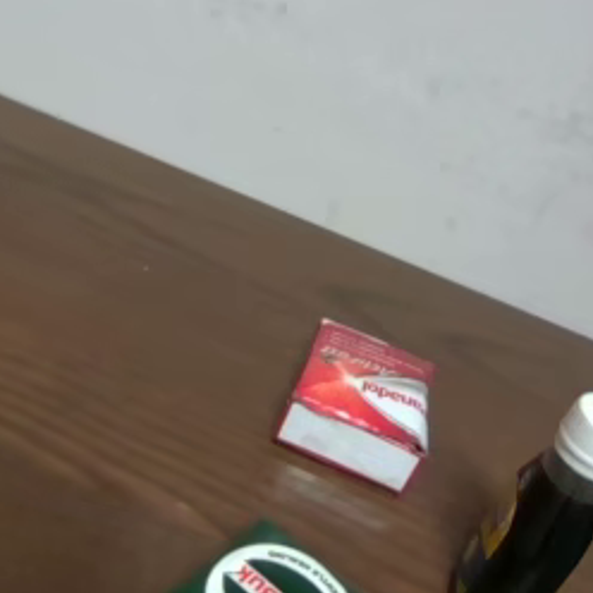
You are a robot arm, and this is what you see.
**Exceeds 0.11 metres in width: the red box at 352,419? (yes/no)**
no

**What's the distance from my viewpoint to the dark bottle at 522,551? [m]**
Approximately 0.299 metres.

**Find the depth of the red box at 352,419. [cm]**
Roughly 36.6 centimetres.

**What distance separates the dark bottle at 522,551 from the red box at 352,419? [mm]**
That's roughly 100 millimetres.

